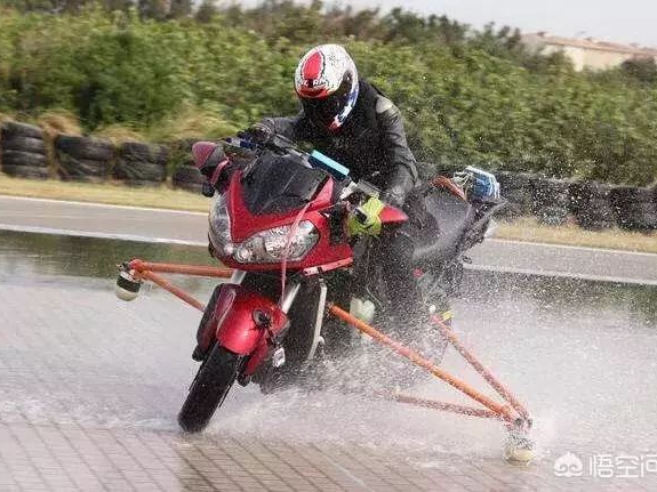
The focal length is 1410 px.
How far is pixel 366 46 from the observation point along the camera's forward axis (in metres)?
26.5

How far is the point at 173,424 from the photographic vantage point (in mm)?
6617

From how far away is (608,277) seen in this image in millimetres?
15250

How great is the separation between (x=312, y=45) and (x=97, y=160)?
10.7 metres

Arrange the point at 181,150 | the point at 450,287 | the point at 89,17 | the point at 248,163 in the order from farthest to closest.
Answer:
the point at 89,17
the point at 181,150
the point at 450,287
the point at 248,163

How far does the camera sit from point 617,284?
14.7m

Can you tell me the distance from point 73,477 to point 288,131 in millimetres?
2210

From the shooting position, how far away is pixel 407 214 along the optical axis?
7.05 m

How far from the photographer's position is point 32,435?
242 inches

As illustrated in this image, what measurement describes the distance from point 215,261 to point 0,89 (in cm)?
979

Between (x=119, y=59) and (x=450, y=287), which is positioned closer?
(x=450, y=287)

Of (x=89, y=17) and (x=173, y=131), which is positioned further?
(x=89, y=17)

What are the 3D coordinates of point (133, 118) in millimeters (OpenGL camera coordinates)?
(-2996, 1962, -21657)

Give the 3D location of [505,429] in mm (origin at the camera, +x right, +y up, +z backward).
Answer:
(916, -952, -7296)

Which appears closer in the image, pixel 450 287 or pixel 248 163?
pixel 248 163

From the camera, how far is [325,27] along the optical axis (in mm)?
33626

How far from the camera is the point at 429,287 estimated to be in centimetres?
768

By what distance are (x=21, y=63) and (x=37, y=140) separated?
3609 mm

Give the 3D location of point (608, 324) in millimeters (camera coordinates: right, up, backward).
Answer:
(2320, -653, -11683)

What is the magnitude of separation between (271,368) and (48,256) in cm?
651

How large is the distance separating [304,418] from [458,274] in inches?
60.3

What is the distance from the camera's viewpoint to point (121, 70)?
71.4ft

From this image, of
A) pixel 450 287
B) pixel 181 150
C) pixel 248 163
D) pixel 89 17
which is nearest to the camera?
pixel 248 163
